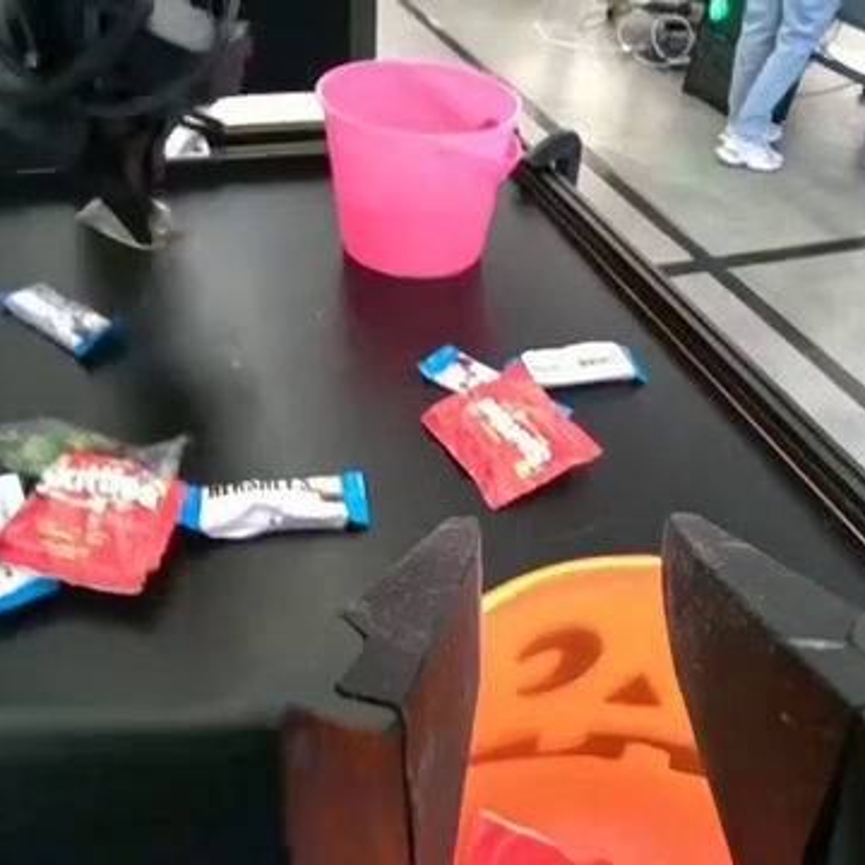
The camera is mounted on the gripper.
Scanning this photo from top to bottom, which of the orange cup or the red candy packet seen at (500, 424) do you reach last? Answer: The orange cup
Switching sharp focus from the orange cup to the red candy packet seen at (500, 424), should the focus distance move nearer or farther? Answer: Farther
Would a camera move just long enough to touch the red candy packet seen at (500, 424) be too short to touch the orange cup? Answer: No
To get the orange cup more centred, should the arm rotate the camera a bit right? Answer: Yes
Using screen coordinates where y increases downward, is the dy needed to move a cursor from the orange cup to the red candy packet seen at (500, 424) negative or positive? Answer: Negative
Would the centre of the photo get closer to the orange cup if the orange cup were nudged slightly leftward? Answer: Yes
